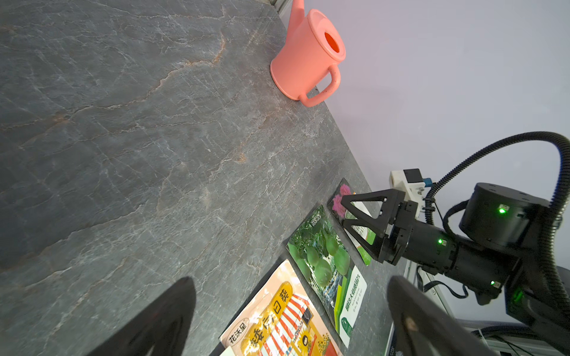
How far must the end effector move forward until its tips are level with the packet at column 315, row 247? 18.3 cm
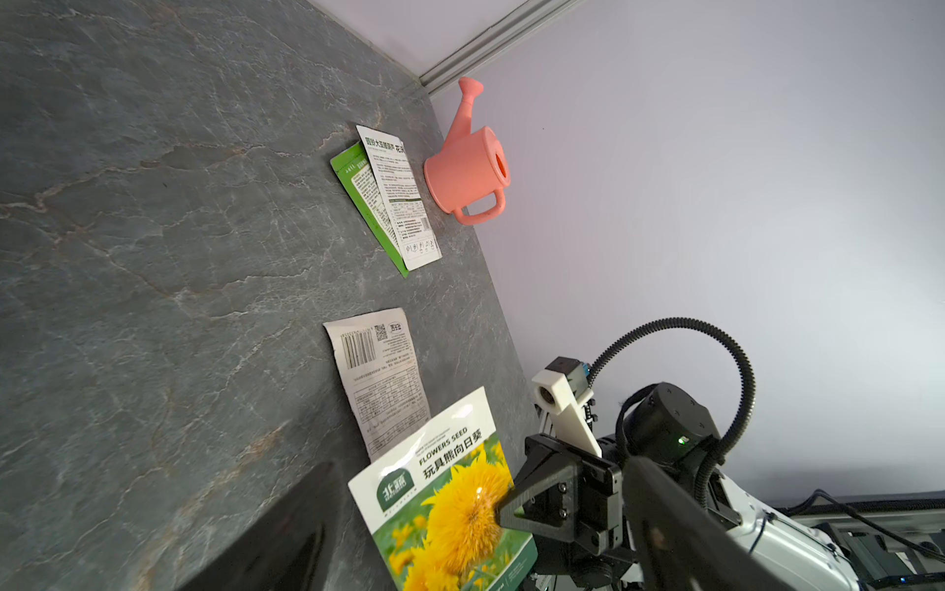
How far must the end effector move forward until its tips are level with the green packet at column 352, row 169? 33.3 cm
